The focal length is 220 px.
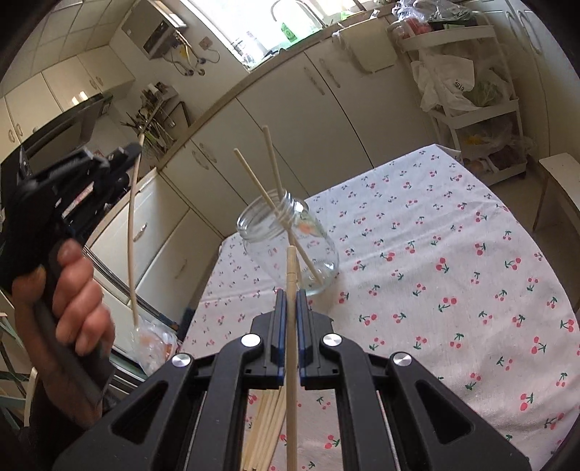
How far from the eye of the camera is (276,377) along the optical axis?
6.2 centimetres

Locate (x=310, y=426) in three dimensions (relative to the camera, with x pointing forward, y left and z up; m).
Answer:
(0.149, -0.017, -0.164)

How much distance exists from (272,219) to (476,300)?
20.4 cm

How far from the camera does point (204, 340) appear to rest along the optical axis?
1.047 ft

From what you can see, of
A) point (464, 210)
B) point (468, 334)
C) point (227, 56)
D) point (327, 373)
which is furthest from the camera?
point (227, 56)

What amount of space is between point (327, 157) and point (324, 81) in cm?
36.3

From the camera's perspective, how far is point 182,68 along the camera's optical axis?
1125 mm

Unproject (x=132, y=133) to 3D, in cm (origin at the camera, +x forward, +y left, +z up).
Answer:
(142.3, 140.1, 96.9)

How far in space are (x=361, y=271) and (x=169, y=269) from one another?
4.010 feet

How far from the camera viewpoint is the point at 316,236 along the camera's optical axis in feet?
0.762

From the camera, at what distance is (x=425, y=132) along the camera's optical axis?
0.747 m

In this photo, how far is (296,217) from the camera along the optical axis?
0.216 m

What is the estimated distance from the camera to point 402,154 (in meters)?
0.869

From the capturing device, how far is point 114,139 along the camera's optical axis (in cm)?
135.1

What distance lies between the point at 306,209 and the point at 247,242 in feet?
0.231

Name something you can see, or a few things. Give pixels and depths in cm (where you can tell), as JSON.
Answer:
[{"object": "jar", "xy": [290, 240]}, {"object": "chopstick", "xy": [290, 275]}, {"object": "shelf cart", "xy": [470, 83]}, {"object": "counter", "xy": [452, 290], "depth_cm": 16.2}]

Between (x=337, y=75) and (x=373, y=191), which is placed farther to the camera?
(x=337, y=75)

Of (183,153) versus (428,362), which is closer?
(428,362)
